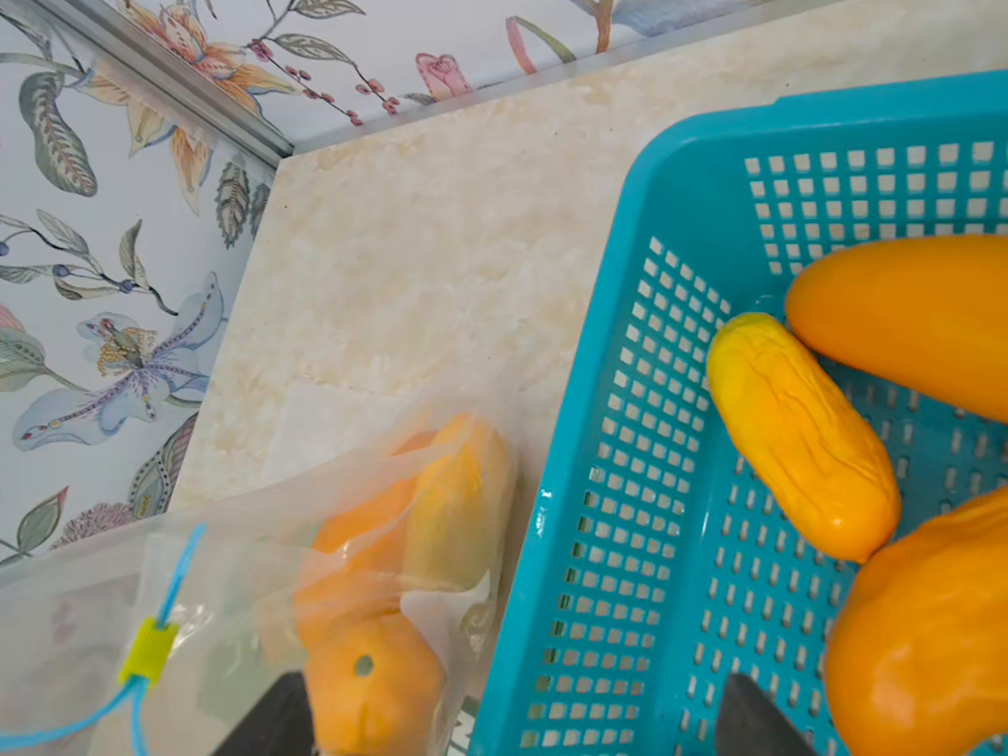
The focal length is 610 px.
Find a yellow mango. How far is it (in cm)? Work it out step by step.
Location: (807, 443)
Opposite edges: (754, 471), (848, 403)
Span in the image = √((848 − 754)² + (471 − 403)²) = 116 px
Actual span ≈ 4.8 cm
Depth = focal length × actual span / span in the image = 610 × 4.8 / 116 = 25.2 cm
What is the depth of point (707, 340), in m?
0.320
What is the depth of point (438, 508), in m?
0.315
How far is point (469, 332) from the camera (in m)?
0.459
